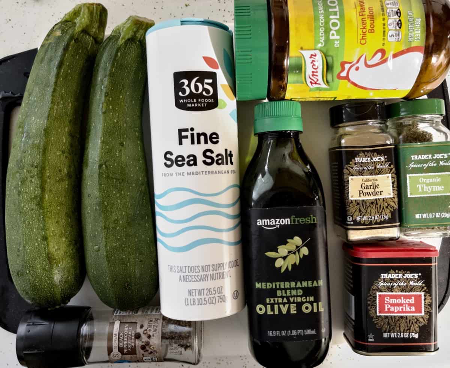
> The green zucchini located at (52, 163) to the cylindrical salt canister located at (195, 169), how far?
~10.8 centimeters
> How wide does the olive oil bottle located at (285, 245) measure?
~5.7 centimeters
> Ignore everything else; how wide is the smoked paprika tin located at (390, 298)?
~6.8 centimeters
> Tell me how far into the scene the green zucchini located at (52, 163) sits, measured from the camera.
~31.8 centimeters
